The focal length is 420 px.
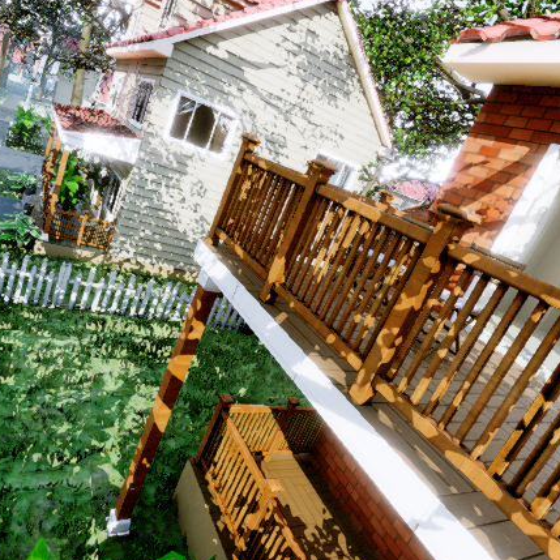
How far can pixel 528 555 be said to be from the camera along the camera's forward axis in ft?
5.75

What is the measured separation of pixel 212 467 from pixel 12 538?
7.60 feet

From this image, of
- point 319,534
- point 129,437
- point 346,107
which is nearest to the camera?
point 319,534

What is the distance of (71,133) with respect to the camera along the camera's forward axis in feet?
32.9

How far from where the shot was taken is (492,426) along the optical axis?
70.7 inches

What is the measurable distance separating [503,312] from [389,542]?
413 centimetres

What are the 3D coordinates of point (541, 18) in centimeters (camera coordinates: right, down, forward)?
(300, -306, 516)

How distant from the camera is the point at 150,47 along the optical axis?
1002 cm

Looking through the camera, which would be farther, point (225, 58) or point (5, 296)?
point (225, 58)

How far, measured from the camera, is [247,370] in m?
9.97

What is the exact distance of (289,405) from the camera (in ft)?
19.5

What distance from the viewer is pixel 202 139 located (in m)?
15.0

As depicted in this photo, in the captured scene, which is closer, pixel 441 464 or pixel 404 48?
pixel 441 464

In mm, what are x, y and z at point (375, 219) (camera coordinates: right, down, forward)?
(520, -343, 2423)

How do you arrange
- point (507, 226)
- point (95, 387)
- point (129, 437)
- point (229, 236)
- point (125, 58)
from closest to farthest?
point (229, 236), point (507, 226), point (129, 437), point (95, 387), point (125, 58)

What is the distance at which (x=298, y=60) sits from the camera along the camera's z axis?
480 inches

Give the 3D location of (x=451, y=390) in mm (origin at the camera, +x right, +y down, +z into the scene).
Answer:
(1141, 749, 3046)

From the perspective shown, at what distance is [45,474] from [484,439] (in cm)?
554

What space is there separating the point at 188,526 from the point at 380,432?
4.28 m

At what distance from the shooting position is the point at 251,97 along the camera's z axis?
1198 cm

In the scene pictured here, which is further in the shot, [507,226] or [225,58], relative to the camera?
[225,58]

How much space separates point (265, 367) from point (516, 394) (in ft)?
29.5

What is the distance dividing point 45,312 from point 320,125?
9873 mm
